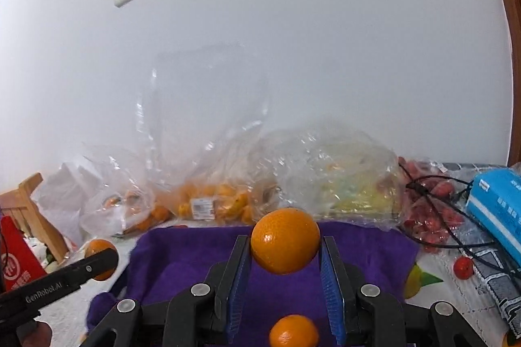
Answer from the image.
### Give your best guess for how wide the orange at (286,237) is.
3 cm

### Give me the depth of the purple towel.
33 cm

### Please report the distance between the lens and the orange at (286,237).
10 cm

